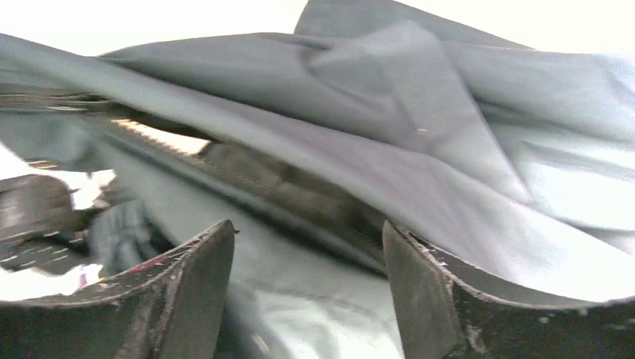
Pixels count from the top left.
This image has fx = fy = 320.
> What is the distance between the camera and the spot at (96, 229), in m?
~0.343 metres
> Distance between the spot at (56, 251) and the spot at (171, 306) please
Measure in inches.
~12.4 inches
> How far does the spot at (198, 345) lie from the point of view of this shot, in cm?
~10.1 centimetres
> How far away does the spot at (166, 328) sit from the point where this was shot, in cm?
~8.0 centimetres
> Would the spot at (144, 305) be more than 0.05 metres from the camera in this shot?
yes
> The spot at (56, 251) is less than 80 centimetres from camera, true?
yes
